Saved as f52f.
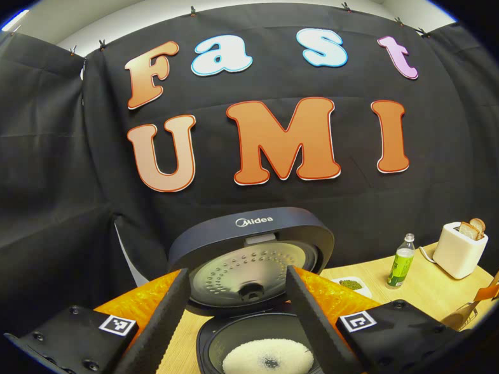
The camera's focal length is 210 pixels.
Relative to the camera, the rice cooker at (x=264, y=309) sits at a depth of 31.5 cm.
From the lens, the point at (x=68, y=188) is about 56.4 cm away.
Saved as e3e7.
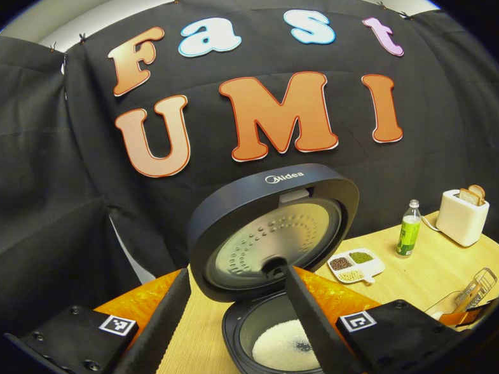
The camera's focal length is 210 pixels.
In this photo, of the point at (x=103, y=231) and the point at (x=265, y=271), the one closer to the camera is the point at (x=265, y=271).
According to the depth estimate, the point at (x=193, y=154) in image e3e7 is 65.4 cm from the camera.
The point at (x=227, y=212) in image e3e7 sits 16.3 cm from the camera.
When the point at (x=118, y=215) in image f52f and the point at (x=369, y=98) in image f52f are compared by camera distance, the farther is the point at (x=118, y=215) in image f52f.
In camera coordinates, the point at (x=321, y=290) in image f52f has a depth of 10.5 cm.
